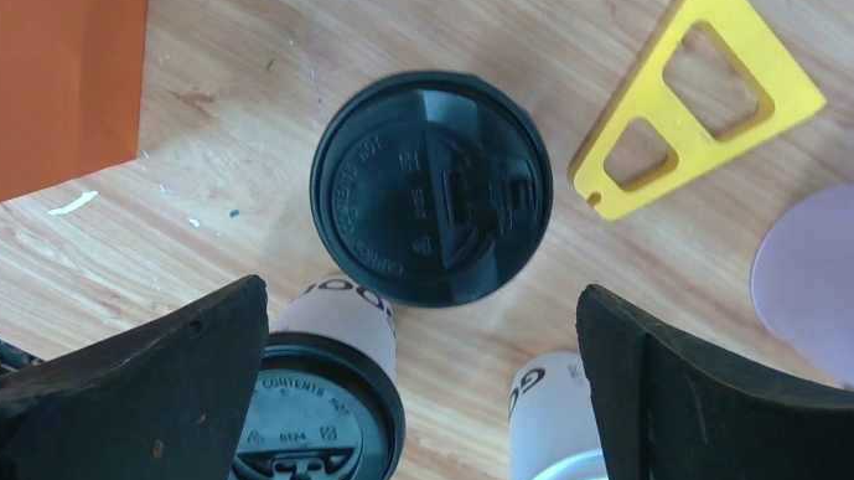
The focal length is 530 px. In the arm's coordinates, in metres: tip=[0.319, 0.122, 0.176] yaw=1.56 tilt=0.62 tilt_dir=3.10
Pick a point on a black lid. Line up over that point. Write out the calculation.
Black lid: at (430, 182)
Spot straight below the gripper: (424, 245)
Error right in the image ~ 0.003 m
Error up in the image ~ 0.023 m
Image right, in the arm's axes = (cos(yaw), sin(yaw)) = (cos(1.56), sin(1.56)) = (0.011, 1.000)
Image up, in the arm's axes = (-sin(yaw), cos(yaw)) = (-1.000, 0.011)
Move = error right * image right + error up * image up = 0.003 * (0.011, 1.000) + 0.023 * (-1.000, 0.011) = (-0.023, 0.003) m
New position = tip + move = (0.319, 0.122) + (-0.023, 0.003) = (0.296, 0.125) m
Distance to move = sqrt((-0.023)**2 + 0.003**2) = 0.023 m
Lined up already (within 0.02 m)? 0.023 >= 0.02, so no
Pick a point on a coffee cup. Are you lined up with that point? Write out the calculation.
Coffee cup: at (558, 476)
Spot straight below the gripper: (424, 245)
Error right in the image ~ 0.054 m
Error up in the image ~ -0.103 m
Image right, in the arm's axes = (cos(yaw), sin(yaw)) = (cos(1.56), sin(1.56)) = (0.011, 1.000)
Image up, in the arm's axes = (-sin(yaw), cos(yaw)) = (-1.000, 0.011)
Move = error right * image right + error up * image up = 0.054 * (0.011, 1.000) + (-0.103) * (-1.000, 0.011) = (0.104, 0.053) m
New position = tip + move = (0.319, 0.122) + (0.104, 0.053) = (0.423, 0.175) m
Distance to move = sqrt(0.104**2 + 0.053**2) = 0.117 m
Lined up (within 0.02 m)? 0.117 >= 0.02, so no
